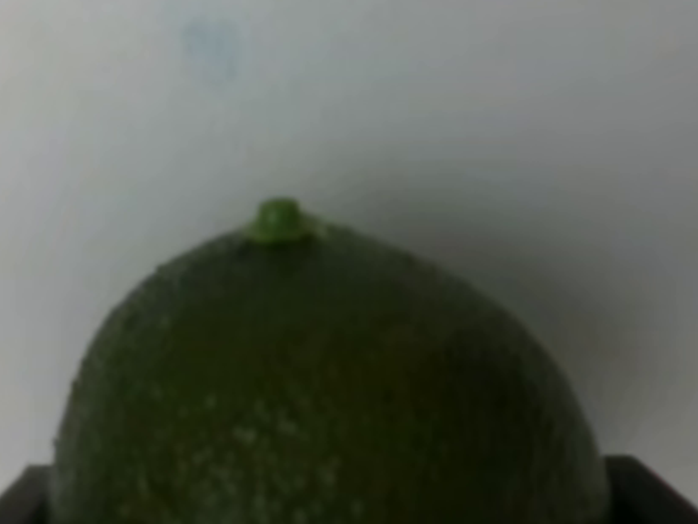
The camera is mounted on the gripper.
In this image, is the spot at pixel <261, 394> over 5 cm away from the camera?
Yes
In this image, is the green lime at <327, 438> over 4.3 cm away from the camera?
Yes
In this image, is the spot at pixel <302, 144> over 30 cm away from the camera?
No
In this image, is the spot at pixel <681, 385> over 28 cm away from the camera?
No
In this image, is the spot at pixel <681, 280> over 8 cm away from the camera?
Yes
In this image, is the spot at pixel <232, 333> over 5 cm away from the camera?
Yes
